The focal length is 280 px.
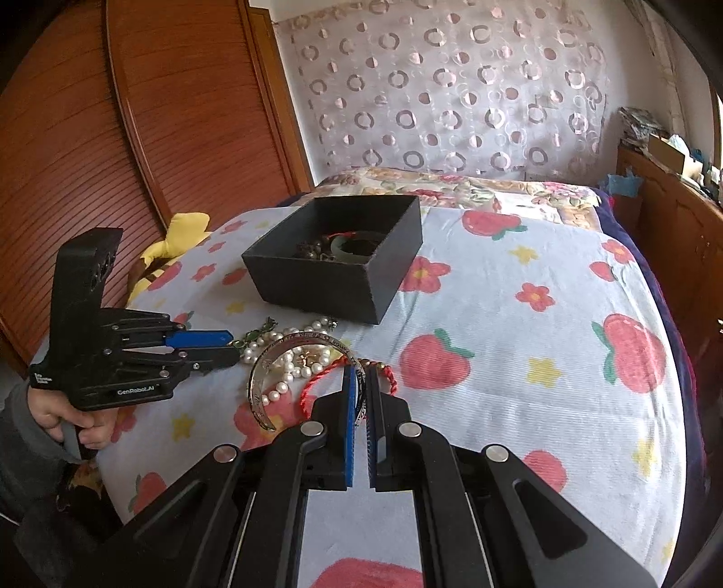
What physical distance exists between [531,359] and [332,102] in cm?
225.6

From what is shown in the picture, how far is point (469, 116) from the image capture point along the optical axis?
146.1cm

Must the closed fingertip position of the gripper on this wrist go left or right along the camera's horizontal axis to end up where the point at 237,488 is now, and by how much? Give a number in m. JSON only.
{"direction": "left", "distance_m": 0.036}

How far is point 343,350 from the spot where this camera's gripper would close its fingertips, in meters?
0.019

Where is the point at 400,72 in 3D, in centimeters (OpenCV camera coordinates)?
(27.5, -159.5, 140.2)

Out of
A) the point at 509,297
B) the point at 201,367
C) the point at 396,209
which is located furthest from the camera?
the point at 396,209

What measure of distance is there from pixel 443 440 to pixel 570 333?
0.542 feet

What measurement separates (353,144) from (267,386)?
7.209 ft

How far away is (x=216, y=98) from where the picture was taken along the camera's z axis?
77.7cm

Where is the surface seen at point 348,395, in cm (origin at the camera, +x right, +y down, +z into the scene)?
(-0.4, 3.3, 9.8)

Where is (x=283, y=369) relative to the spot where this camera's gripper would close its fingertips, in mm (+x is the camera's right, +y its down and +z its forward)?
(-55, 8, 58)

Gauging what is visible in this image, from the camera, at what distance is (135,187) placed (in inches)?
24.80

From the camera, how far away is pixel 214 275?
1.126 ft

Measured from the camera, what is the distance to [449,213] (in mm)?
335

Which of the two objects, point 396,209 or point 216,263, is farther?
point 216,263

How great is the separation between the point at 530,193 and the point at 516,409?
1157 mm

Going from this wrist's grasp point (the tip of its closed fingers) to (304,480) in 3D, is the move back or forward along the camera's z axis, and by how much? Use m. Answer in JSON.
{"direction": "back", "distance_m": 0.065}

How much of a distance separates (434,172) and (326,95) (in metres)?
1.040

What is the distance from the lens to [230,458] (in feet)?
0.205

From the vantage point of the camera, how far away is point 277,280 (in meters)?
0.229

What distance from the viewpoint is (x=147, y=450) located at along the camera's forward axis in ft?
0.506

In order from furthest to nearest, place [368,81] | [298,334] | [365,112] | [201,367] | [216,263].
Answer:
[365,112]
[368,81]
[216,263]
[201,367]
[298,334]

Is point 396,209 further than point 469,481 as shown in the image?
Yes

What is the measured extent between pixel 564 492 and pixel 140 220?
109.3 cm

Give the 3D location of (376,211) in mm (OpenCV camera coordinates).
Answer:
(17, -98, 279)

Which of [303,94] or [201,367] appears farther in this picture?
[303,94]

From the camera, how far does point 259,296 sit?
27.8 cm
